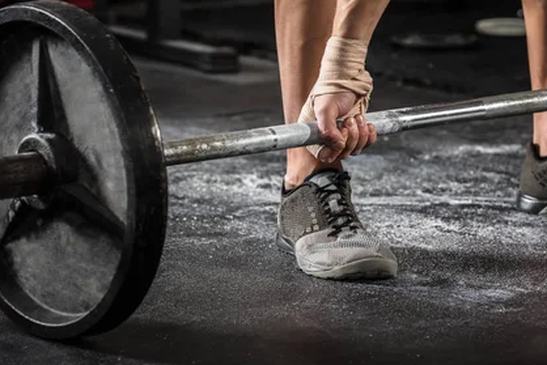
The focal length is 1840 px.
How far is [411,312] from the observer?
247cm

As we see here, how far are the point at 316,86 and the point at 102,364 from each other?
0.57 metres

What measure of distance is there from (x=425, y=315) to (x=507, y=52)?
3264 mm

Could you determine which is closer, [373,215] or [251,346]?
[251,346]

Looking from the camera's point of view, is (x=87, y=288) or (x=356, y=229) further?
(x=356, y=229)

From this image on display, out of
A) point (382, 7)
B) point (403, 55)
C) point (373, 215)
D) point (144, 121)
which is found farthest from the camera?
point (403, 55)

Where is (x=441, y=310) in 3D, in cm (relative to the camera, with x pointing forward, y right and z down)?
(248, 23, 17)

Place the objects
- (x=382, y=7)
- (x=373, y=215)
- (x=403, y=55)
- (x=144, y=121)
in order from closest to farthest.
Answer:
(x=144, y=121)
(x=382, y=7)
(x=373, y=215)
(x=403, y=55)

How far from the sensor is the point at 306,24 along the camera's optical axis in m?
2.85

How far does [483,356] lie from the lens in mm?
2230

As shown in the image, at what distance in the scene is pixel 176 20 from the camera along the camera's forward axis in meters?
5.85

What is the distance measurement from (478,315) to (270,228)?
2.27 feet

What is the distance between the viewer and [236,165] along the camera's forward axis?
372cm

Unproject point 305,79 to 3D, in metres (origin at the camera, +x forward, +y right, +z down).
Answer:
(2.86, 0.05, -0.16)

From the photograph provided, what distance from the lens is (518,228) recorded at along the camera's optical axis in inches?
121

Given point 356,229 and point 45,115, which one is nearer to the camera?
point 45,115

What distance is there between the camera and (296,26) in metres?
2.86

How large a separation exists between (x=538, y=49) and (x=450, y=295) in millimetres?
754

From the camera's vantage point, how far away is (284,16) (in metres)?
2.88

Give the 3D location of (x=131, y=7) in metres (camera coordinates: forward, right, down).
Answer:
(7.21, -0.56, -0.69)

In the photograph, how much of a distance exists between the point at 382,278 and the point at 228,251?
30cm

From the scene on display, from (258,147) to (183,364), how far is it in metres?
0.32

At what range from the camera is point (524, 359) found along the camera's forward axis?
87.1 inches
